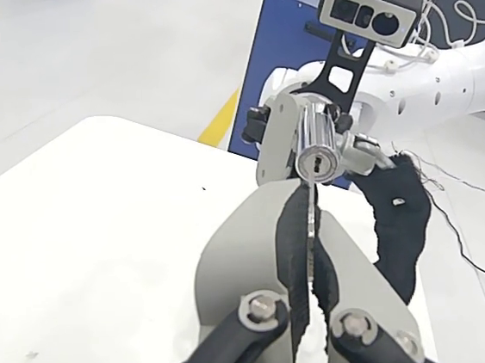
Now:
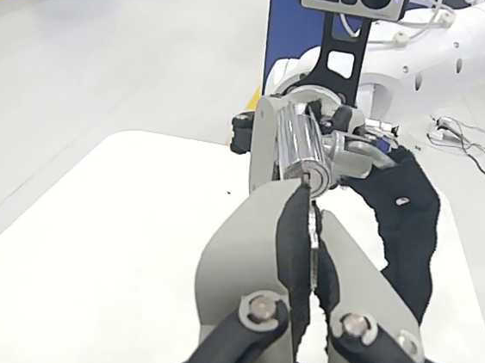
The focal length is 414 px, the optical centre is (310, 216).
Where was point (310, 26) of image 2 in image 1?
[303, 43]
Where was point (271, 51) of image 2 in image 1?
[256, 62]
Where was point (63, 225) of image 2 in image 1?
[34, 198]
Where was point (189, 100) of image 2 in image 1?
[159, 98]
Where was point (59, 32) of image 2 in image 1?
[31, 10]
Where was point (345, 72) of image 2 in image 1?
[343, 87]
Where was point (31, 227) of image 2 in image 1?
[1, 195]
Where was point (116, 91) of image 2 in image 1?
[85, 78]
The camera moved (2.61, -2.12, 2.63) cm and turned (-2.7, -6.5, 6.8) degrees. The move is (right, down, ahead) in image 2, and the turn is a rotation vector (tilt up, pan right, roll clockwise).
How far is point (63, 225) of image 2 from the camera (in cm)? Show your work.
In image 1: (34, 198)
Lens distortion: too large to triangulate
Depth by eye: about 51.4 cm
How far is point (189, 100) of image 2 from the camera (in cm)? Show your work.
In image 1: (159, 98)
Lens distortion: small
With the camera's turn undone = (159, 98) rotated by (2.7, 6.5, -6.8) degrees = (195, 97)
Parallax in x = 195 - 189 = 6 px, too small to triangulate
Depth by eye: about 223.5 cm
